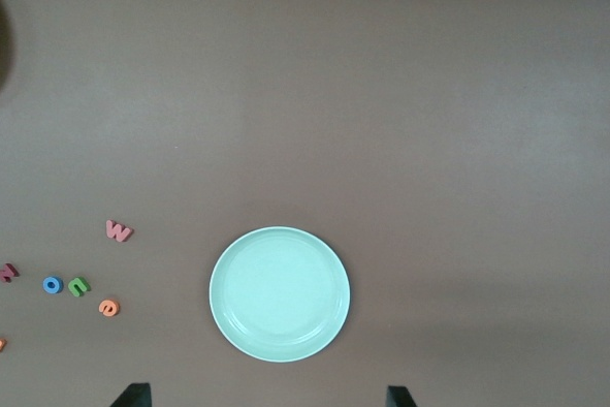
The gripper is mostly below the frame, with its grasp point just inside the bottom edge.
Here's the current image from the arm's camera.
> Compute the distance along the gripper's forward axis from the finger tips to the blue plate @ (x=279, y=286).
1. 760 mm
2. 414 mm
2. 414 mm
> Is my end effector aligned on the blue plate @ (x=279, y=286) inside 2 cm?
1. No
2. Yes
1. No
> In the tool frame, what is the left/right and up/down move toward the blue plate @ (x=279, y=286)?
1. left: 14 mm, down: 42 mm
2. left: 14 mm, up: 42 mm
1. left: 14 mm, down: 42 mm
